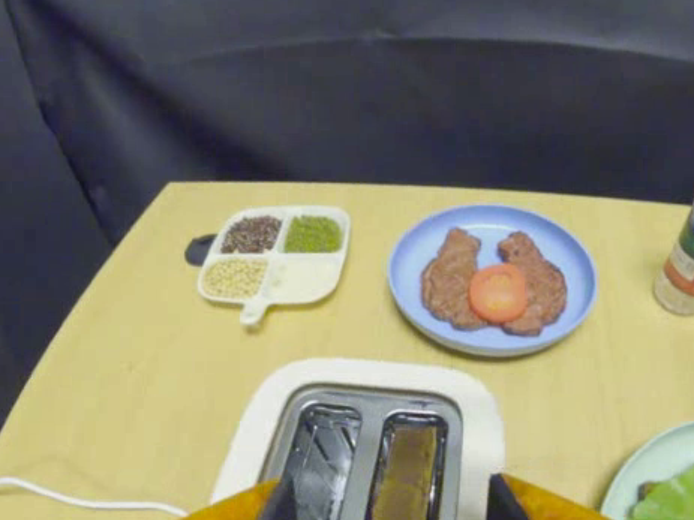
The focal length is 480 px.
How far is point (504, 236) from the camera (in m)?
0.53
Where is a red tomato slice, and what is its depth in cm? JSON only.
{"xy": [499, 297], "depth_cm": 43.7}
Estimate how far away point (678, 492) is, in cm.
27.7
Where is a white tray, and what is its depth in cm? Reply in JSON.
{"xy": [300, 274], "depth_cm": 47.8}
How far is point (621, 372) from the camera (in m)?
0.40
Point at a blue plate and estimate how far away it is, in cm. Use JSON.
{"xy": [486, 222], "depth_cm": 53.7}
